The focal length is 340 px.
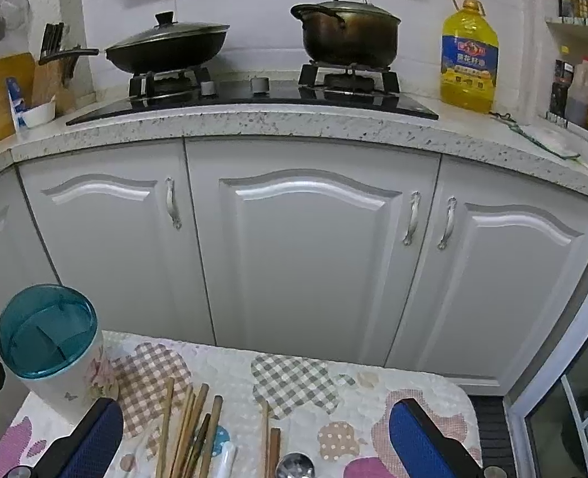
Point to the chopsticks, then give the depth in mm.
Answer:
[167,476], 269 mm

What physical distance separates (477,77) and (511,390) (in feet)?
3.087

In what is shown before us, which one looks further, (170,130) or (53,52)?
(53,52)

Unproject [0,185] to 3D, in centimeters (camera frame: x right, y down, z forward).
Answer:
(-65.2, -16.5, 57.0)

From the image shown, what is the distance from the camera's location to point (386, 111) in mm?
565

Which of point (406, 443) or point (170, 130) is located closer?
point (406, 443)

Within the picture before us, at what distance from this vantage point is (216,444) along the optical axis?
31.0 cm

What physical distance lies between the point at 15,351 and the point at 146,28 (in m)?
1.097

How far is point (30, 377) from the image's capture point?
0.783 feet

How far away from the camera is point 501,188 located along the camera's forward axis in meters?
0.551

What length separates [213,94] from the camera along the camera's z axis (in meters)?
0.645

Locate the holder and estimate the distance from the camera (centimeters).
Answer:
(48,342), 30.7 centimeters

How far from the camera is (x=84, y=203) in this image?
659 millimetres

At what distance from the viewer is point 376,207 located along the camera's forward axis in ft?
2.002

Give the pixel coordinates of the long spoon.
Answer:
(295, 476)

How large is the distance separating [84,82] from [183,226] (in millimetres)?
824

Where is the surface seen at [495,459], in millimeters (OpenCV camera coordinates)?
(641, 606, 743)

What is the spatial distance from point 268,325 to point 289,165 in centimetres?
39.3

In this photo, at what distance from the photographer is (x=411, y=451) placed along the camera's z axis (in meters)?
0.087

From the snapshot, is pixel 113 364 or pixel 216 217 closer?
pixel 113 364
